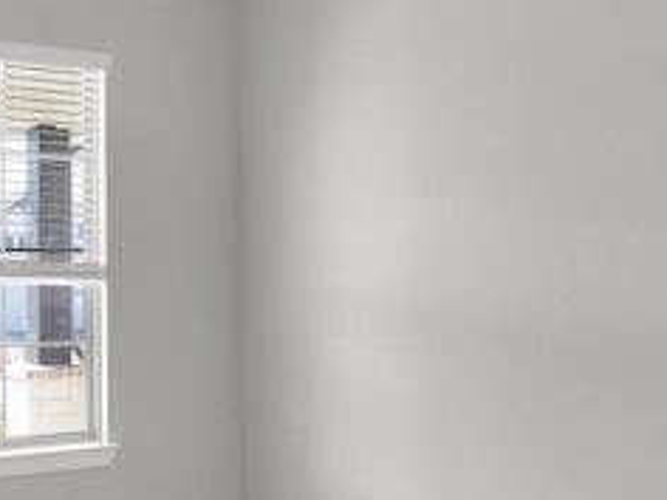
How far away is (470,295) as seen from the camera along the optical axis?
3640 mm

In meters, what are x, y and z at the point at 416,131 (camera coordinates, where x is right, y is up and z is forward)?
(0.28, 0.42, 3.89)

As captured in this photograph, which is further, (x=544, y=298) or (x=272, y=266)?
(x=272, y=266)

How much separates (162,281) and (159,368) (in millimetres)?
384

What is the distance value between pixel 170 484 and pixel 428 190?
1740mm

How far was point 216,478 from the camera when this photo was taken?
463 cm

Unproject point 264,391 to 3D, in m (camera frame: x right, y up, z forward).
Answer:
(-0.31, -0.63, 4.60)

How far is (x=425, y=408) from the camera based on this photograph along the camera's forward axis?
12.4 feet

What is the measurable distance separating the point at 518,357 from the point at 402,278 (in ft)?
2.07

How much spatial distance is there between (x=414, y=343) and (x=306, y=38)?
1.40 m

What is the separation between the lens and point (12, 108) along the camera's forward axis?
421 cm

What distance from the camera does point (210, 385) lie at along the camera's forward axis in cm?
464

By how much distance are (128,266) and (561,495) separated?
2.07 meters

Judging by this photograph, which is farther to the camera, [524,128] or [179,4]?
[179,4]

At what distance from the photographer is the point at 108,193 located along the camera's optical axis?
14.4 ft

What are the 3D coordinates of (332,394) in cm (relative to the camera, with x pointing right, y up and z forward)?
(-1, -59, 422)

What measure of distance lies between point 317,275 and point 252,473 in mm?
1007

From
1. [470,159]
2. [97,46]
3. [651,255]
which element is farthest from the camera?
[97,46]

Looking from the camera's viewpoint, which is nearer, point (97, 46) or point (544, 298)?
point (544, 298)

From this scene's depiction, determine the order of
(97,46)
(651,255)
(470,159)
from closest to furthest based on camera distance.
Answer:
(651,255), (470,159), (97,46)

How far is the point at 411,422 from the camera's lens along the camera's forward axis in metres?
3.85

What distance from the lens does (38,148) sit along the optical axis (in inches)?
168

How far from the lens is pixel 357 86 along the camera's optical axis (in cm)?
416
